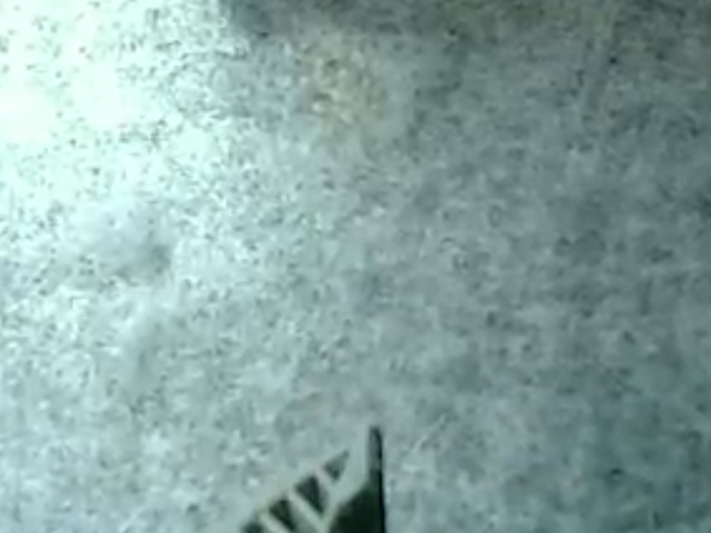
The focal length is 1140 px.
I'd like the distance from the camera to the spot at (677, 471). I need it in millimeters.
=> 145 mm
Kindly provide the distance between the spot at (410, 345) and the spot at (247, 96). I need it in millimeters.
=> 50 mm
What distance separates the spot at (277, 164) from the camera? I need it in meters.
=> 0.176 m
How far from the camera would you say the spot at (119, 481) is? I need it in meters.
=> 0.175 m
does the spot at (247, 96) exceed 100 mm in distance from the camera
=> yes
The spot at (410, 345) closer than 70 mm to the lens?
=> no
